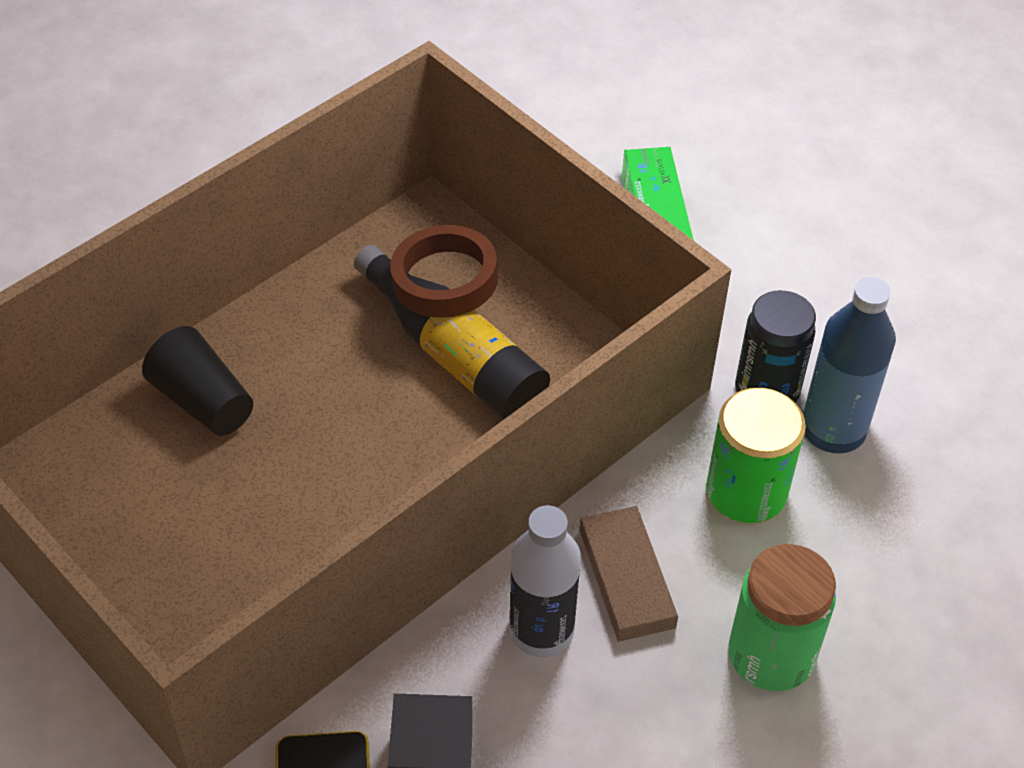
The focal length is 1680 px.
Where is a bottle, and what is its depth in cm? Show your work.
Pixel: (544, 585)
Edges: (511, 580), (578, 582)
Span in pixels = √((578 - 511)² + (582 - 580)²) = 67 px
Physical span ≈ 5.3 cm
Distance = focal length × physical span / span in pixels = 1680 × 5.3 / 67 = 132.9 cm
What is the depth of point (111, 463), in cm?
152.5
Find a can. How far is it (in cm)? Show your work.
Pixel: (754, 455)
Edges: (742, 522), (768, 389)
Span in pixels = √((768 - 742)² + (522 - 389)²) = 136 px
Physical span ≈ 12.5 cm
Distance = focal length × physical span / span in pixels = 1680 × 12.5 / 136 = 154.4 cm
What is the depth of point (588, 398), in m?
1.412
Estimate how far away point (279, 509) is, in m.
1.497
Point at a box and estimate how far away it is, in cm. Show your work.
Pixel: (628, 573)
Edges: (598, 583), (657, 563)
Span in pixels = √((657 - 598)² + (583 - 563)²) = 62 px
Physical span ≈ 5.5 cm
Distance = focal length × physical span / span in pixels = 1680 × 5.5 / 62 = 149.0 cm
